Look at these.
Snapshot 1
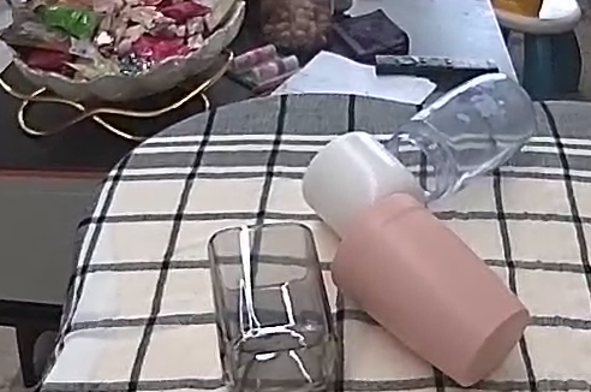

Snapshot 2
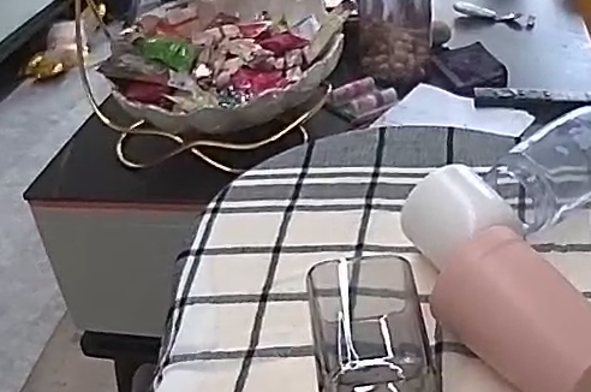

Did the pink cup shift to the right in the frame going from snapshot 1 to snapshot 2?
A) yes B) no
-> A) yes
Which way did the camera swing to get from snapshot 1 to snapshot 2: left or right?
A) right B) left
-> B) left
